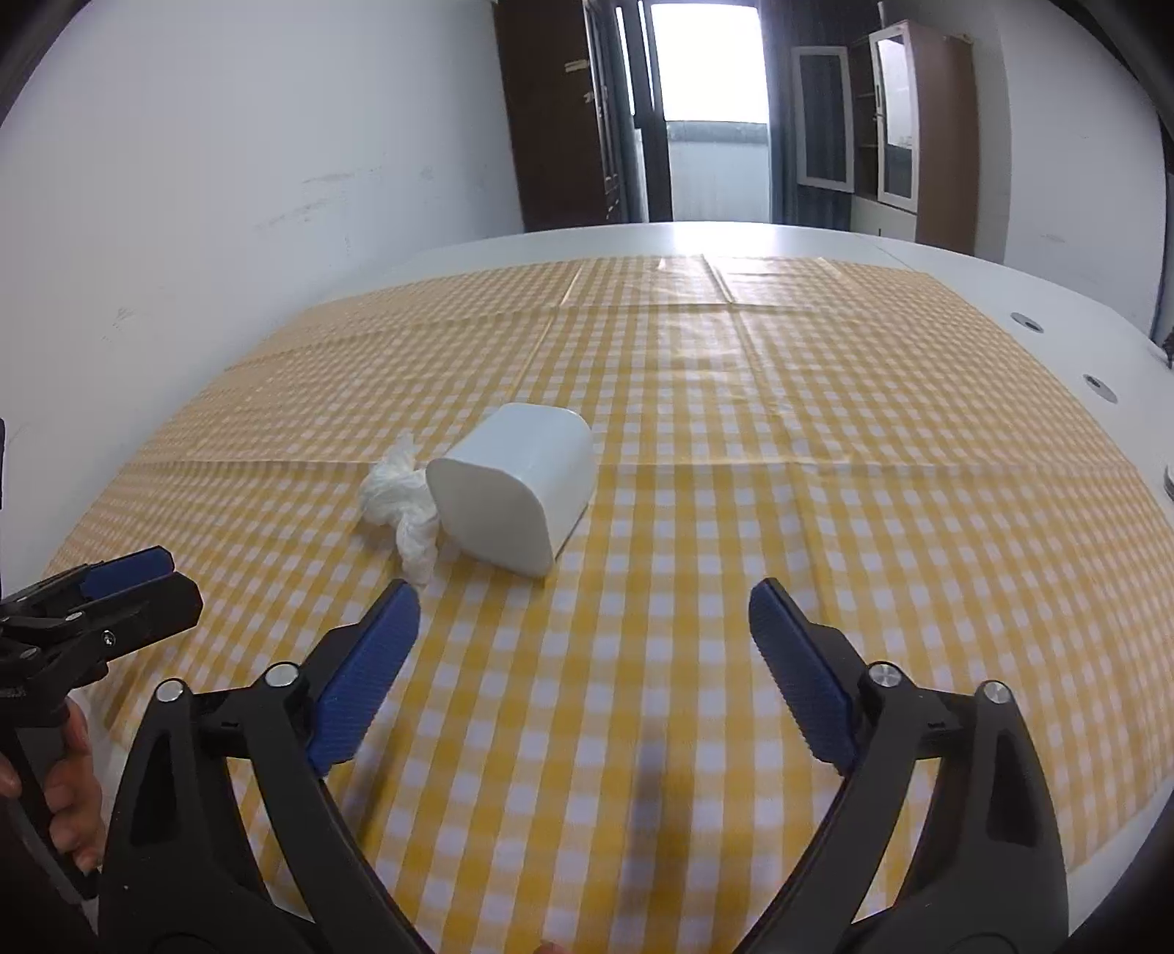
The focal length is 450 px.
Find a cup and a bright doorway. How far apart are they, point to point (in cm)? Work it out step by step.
Cup: pixel (516, 487), depth ≈ 17.6 cm
Bright doorway: pixel (704, 111), depth ≈ 245.6 cm
Gap across the image ≈ 278.2 cm
Depth gap = 245.6 − 17.6 = 228.0 cm
Distance = √(gap across the image² + depth gap²) = √(278.2² + 228.0²) = 359.7 cm
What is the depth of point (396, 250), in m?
1.131
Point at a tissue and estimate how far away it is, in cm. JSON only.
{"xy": [400, 506], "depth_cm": 21.7}
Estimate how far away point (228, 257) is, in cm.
57.4
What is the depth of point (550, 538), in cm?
18.7
